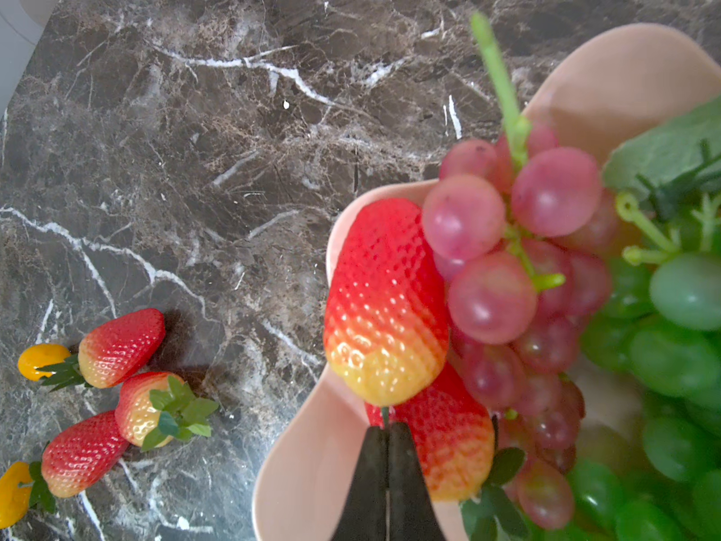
farther item, the spot at pixel x=487, y=226 vs the spot at pixel x=78, y=264	The spot at pixel x=78, y=264
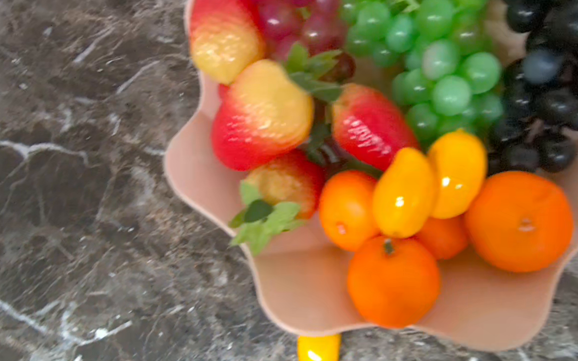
farther item, the spot at pixel x=270, y=332 vs the spot at pixel x=58, y=275	The spot at pixel x=58, y=275
